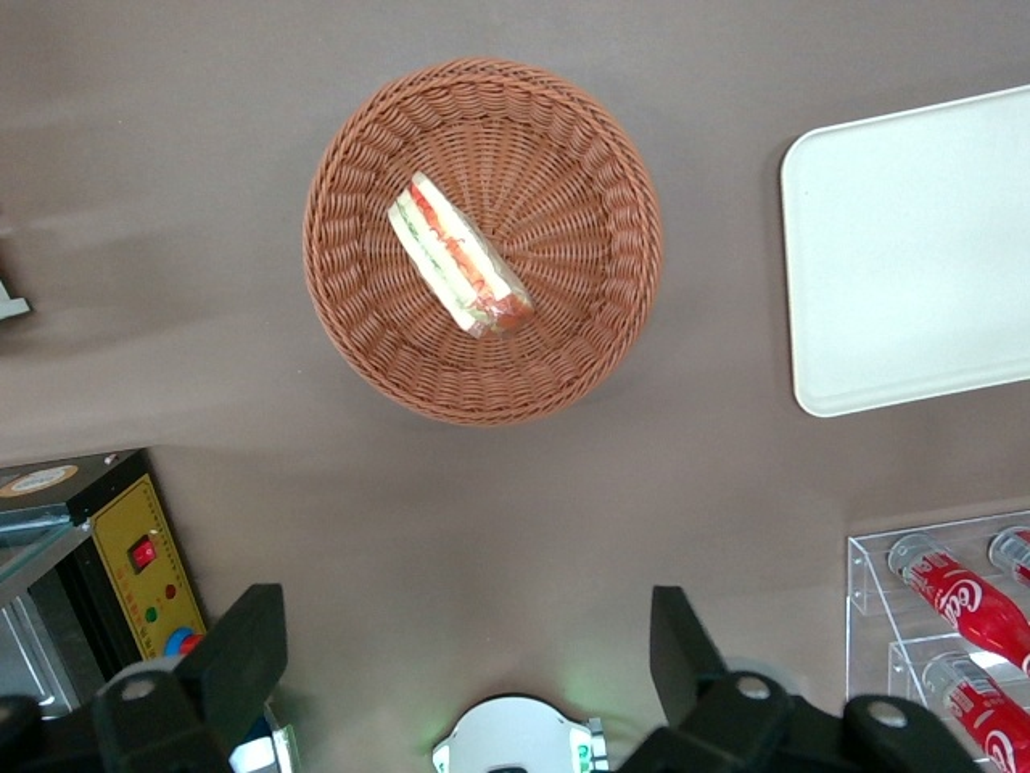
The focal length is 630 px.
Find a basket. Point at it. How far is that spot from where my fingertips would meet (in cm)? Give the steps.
Where the fingertips would meet: pixel (473, 595), depth ≈ 16.3 cm
Basket: pixel (517, 145), depth ≈ 52.3 cm
Forward = object depth - fingertip depth = 52.3 - 16.3 = 36.0 cm
Right of the fingertips ≈ 1.0 cm
Down from the fingertips ≈ -26.1 cm
Total distance = sqrt(forward^2 + right^2 + down^2) = sqrt(36.0^2 + 1.0^2 + (-26.1)^2) = 44.5 cm
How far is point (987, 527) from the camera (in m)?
0.659
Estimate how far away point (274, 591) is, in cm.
14.4
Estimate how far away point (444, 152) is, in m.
0.525
